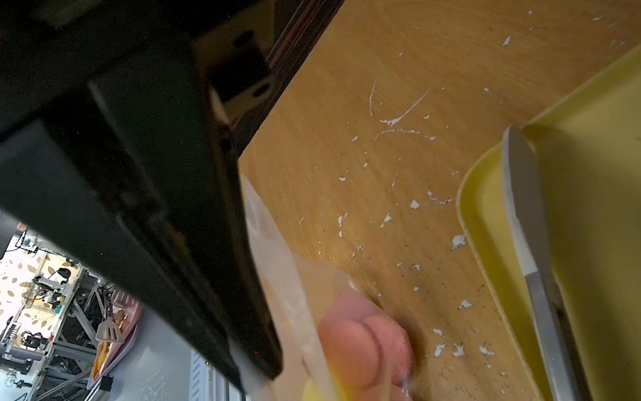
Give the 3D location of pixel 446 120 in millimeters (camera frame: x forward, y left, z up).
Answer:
(293, -96, 57)

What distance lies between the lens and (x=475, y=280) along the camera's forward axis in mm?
216

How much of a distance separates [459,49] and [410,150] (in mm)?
89

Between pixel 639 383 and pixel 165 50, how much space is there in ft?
0.648

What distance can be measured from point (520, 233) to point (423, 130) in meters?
0.148

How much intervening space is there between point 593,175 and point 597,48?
0.264ft

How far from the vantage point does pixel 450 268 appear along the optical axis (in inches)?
9.05

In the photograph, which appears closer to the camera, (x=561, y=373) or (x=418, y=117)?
(x=561, y=373)

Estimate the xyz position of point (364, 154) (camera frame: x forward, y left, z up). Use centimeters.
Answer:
(35.2, -4.1, 4.1)

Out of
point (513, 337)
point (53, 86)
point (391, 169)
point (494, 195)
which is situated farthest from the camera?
point (391, 169)

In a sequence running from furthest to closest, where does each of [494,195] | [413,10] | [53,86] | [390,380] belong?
[413,10]
[494,195]
[390,380]
[53,86]

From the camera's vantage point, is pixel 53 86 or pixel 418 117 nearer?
pixel 53 86

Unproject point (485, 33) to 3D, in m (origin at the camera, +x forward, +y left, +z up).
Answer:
(0.305, -0.127, 0.121)

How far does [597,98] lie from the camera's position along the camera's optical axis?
212 mm

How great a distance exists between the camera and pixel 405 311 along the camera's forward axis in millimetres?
237

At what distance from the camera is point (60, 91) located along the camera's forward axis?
55mm

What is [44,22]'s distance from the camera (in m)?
0.054

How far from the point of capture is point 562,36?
25.2 centimetres

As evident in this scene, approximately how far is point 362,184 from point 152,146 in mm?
277

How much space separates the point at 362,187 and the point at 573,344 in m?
0.201

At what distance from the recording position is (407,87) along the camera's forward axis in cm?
34.9

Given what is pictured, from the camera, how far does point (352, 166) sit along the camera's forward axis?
35.9 centimetres
